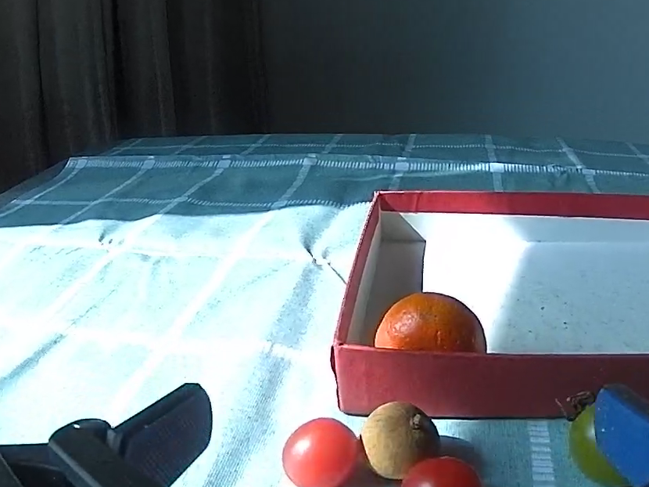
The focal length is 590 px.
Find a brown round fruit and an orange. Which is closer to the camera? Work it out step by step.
Brown round fruit: pixel (401, 440), depth ≈ 18.9 cm
Orange: pixel (430, 322), depth ≈ 22.3 cm
Compare the depths: 18.9 < 22.3
Closer: brown round fruit
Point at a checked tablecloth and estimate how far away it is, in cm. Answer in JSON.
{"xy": [108, 299], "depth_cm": 31.4}
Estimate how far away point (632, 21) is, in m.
1.06
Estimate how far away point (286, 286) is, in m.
0.33
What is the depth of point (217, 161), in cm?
56.9
